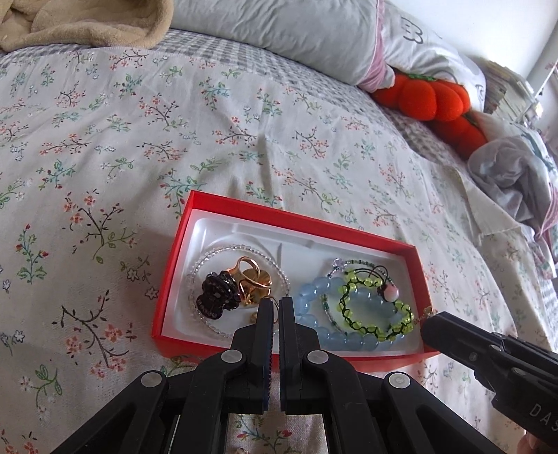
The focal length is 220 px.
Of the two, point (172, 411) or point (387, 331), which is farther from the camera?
point (387, 331)

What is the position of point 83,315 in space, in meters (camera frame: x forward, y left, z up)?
(0.123, 0.127, -0.052)

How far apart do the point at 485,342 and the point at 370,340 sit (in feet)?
0.238

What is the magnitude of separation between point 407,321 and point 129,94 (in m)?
0.421

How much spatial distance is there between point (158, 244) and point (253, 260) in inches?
3.01

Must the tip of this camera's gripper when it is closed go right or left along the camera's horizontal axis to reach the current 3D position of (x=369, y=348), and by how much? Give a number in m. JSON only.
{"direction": "right", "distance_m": 0.055}

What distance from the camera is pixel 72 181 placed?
0.173m

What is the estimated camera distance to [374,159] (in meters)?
0.399

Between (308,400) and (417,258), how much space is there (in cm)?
16.4

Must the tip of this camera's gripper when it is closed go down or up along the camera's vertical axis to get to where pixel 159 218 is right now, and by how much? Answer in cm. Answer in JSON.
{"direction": "up", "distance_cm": 4.9}

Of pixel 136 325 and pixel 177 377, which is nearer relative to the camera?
pixel 177 377

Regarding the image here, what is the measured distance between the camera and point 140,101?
0.947 ft

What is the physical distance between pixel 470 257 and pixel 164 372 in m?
0.448

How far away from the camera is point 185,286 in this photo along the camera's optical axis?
0.445 ft

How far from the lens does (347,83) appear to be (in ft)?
2.055

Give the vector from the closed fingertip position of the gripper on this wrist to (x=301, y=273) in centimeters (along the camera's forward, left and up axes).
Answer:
(4.1, -1.5, 0.9)

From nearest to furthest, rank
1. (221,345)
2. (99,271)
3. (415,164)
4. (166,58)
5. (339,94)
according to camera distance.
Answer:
(221,345)
(99,271)
(166,58)
(415,164)
(339,94)

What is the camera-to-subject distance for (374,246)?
0.192 m

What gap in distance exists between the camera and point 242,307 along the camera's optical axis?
14.2cm

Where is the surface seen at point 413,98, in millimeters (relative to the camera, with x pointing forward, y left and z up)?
(613, -399, 409)

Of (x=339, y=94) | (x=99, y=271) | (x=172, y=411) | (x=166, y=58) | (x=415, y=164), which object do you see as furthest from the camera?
(x=339, y=94)

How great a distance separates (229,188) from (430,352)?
216 mm

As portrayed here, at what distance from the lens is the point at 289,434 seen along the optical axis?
130 millimetres

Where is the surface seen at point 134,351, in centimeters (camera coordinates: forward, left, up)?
(13.2, 9.2, -7.4)

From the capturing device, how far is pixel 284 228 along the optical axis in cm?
17.8

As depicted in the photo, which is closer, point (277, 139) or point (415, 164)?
point (277, 139)

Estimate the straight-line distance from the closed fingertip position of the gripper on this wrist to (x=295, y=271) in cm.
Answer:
4.3
